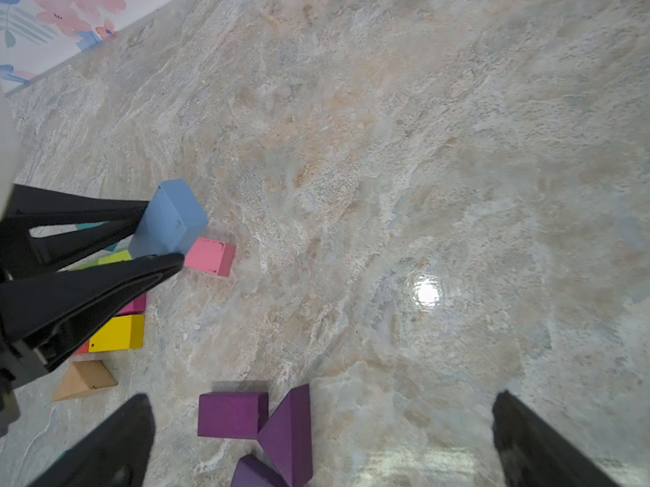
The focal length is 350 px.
how far ahead along the gripper direction is the pink block @ [211, 256]
[centimetres] No need to be exact. Just the number.

21

By how much, and which way, is the pink block @ [211, 256] off to the side of the gripper in centimetres? No need to be exact. Just the number. Use signs: + is right.

-11

left shift needed to align gripper with the darker purple block @ [231, 413]?

Yes.

distance camera the darker purple block @ [231, 413]
[centimetres] No need to be exact. Just the number.

27

